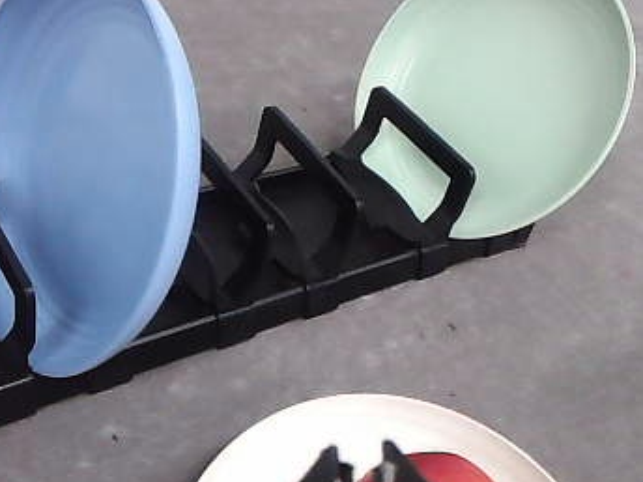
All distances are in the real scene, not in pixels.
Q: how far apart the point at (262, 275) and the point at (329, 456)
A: 34.7 cm
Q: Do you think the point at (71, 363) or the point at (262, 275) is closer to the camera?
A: the point at (71, 363)
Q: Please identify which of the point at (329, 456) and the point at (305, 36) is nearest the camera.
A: the point at (329, 456)
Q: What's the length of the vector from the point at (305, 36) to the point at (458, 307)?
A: 34.3 cm
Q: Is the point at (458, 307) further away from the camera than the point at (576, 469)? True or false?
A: true
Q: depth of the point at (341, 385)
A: 47.6 cm
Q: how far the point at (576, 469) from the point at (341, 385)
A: 13.8 cm
